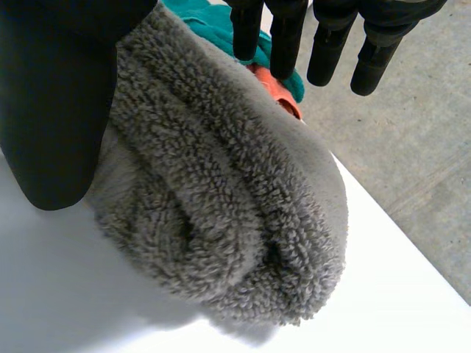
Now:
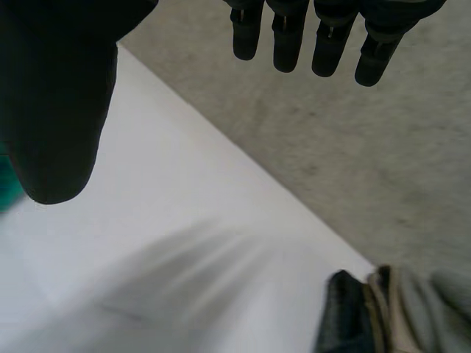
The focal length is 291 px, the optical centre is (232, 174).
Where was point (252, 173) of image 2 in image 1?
[430, 271]
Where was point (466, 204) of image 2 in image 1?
out of view
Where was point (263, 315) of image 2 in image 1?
out of view
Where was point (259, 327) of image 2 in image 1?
out of view
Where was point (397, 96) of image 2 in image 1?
out of view
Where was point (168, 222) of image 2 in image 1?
out of view
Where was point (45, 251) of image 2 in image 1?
out of view
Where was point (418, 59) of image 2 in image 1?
out of view
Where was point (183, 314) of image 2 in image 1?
out of view
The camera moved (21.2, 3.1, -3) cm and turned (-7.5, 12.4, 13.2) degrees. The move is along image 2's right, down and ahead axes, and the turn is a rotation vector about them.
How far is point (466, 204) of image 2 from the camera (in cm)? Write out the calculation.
Same point in image 1: out of view, so can't triangulate
Depth by eye: about 52.0 cm
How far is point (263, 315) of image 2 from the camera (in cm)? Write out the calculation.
Same point in image 1: out of view, so can't triangulate
Depth by eye: about 28.3 cm
